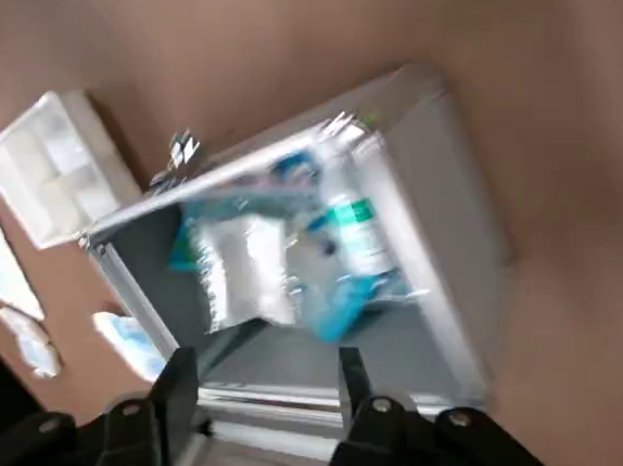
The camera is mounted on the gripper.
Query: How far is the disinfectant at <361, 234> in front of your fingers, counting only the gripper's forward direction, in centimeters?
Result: 11.1 centimeters.
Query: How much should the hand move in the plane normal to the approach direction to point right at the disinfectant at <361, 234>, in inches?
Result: Right by 2.0 inches and up by 1.2 inches.
